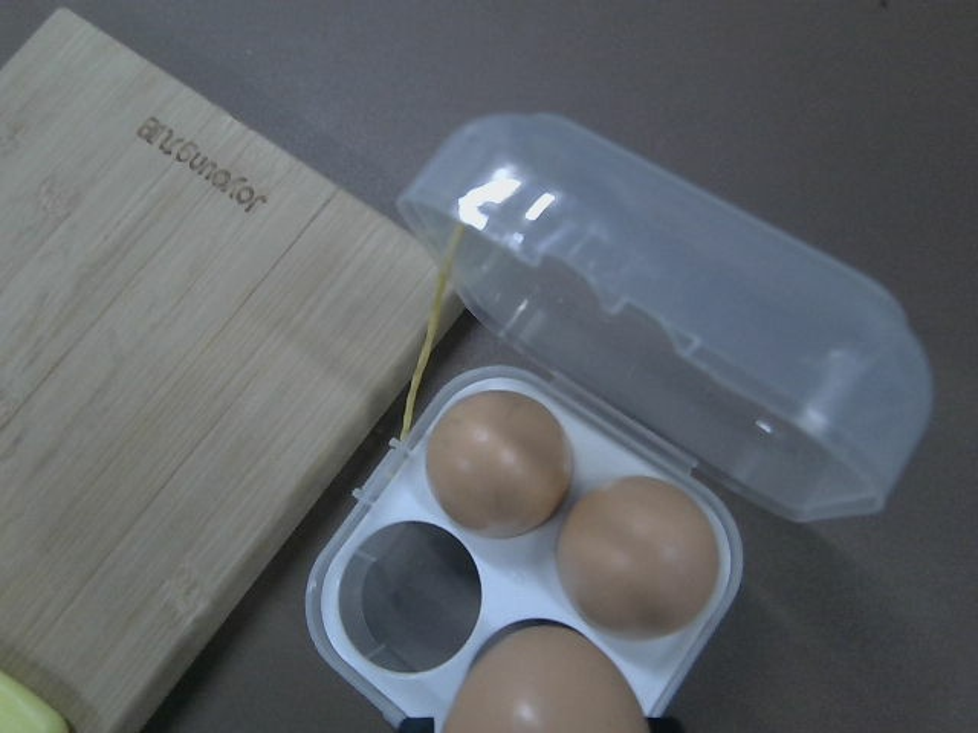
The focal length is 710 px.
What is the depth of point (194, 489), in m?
0.247
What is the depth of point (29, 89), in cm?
31.4
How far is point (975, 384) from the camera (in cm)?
23.4
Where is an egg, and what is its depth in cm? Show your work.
Position in the image: (500, 461)
Opposite edges: (466, 397), (531, 527)
Apparent span = sqrt((531 - 466)**2 + (527 - 397)**2) = 145 px
Physical span ~ 4.1 cm
Depth = focal length * physical span / apparent span = 710 * 4.1 / 145 = 20.1 cm
